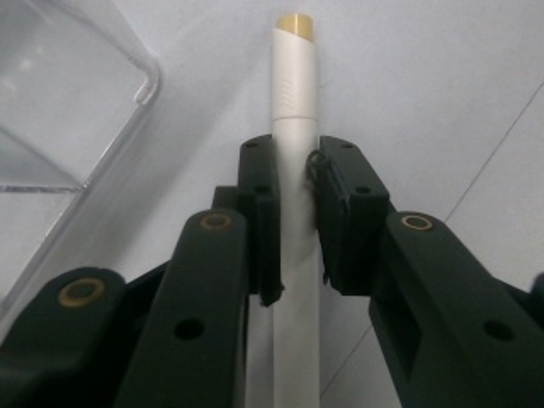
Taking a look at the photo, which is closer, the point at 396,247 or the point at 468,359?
the point at 468,359

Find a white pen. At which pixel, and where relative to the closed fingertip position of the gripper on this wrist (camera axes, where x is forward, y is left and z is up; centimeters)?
[293,128], offset (-1.2, -0.1, 1.5)

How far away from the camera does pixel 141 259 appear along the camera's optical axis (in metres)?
0.11

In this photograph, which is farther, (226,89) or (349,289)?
(226,89)

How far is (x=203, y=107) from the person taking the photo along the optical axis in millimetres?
109

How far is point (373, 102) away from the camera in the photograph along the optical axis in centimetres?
11.0

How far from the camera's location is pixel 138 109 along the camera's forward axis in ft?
0.35

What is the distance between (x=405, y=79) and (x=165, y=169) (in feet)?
0.25

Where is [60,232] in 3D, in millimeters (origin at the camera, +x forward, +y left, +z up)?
(108, 62, -8)

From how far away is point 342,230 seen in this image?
8.0cm

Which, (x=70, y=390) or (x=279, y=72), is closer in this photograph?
(x=70, y=390)

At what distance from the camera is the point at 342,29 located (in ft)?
0.36

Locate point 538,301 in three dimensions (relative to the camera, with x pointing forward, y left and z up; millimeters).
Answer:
(63, -46, -17)

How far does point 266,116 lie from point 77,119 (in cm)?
5.5

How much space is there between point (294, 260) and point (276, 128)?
0.115 ft

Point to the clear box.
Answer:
(21, 109)

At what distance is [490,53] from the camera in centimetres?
11.1

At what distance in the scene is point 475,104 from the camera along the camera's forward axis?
0.11 metres

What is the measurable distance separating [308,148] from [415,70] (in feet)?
0.14
